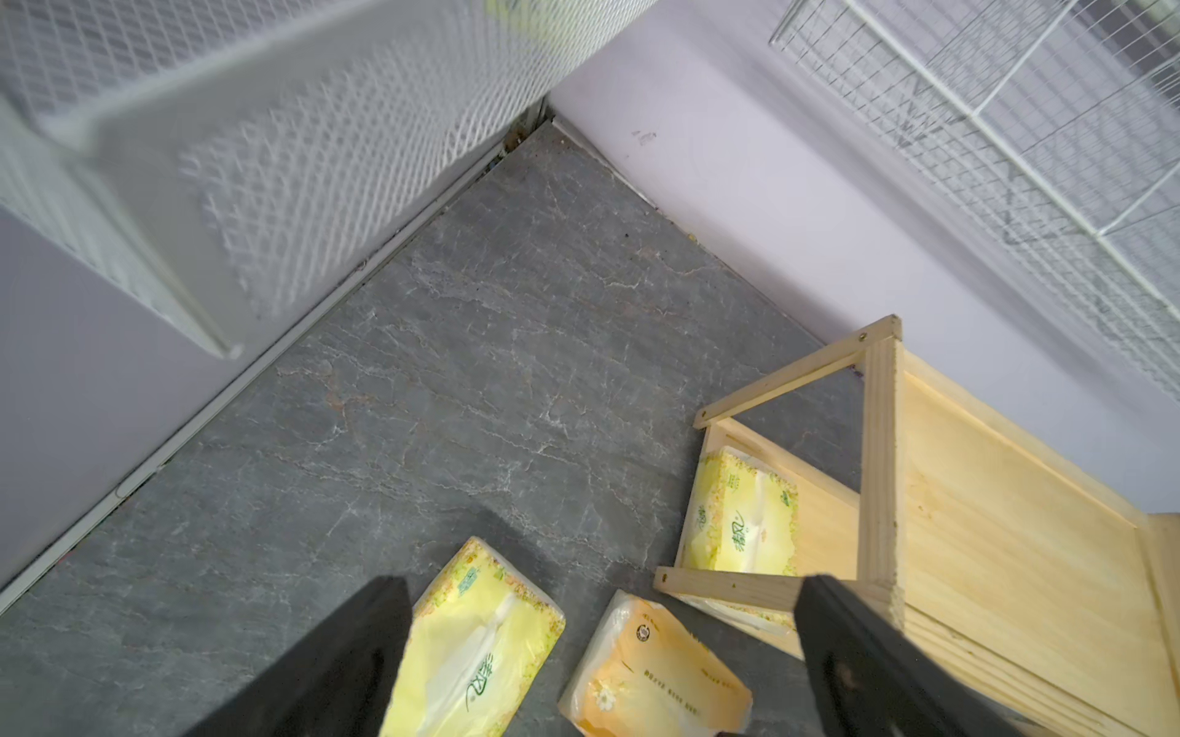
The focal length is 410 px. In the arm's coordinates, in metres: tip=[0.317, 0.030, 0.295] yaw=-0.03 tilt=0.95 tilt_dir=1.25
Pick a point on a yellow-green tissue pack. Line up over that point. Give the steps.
Yellow-green tissue pack: at (489, 625)
Where the gripper would land: (469, 575)
Error right in the picture ≈ 0.017 m
Error up in the picture ≈ -0.030 m
Picture right, in the arm's axes = (cos(yaw), sin(yaw)) = (cos(-0.03), sin(-0.03)) = (1.000, -0.030)
Picture up, in the arm's axes = (-sin(yaw), cos(yaw)) = (0.030, 1.000)
Move = error right × picture right + error up × picture up = 0.017 × (1.000, -0.030) + (-0.030) × (0.030, 1.000) = (0.016, -0.031) m
Target = tip + move = (0.317, 0.030) + (0.016, -0.031) = (0.333, -0.001) m
Length of the move = √(0.016² + (-0.031)²) = 0.035 m
Already lined up (within 0.02 m)? 0.035 ≥ 0.02, so no
